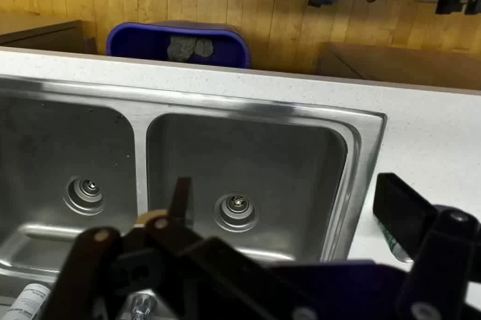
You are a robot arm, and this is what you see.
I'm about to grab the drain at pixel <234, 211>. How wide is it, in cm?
10.4 cm

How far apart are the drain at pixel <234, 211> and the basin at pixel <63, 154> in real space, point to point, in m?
0.413 m

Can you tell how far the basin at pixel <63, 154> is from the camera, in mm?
772 mm

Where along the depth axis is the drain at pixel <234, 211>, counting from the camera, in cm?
79.7 cm

